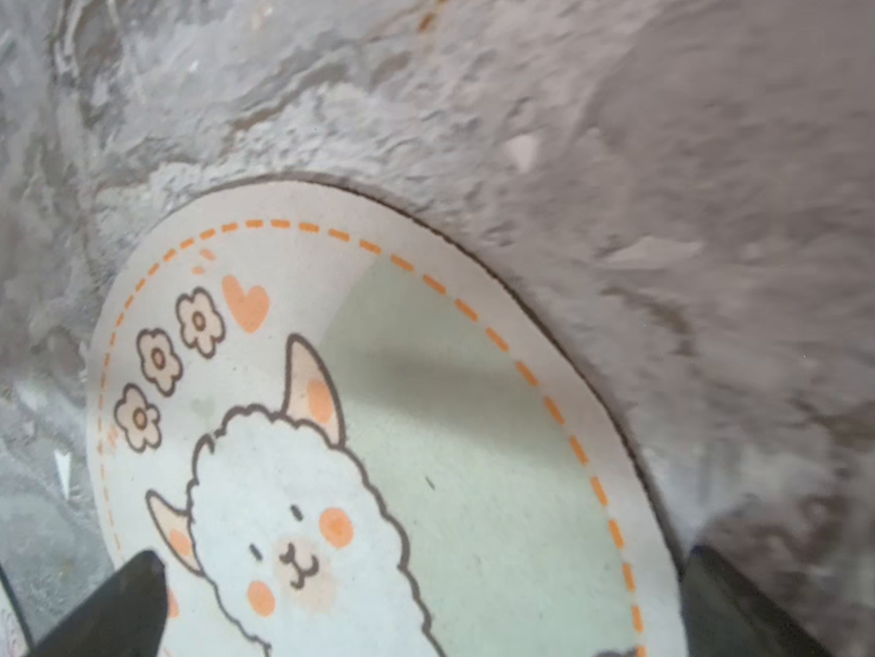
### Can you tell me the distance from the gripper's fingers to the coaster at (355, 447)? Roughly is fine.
4 cm

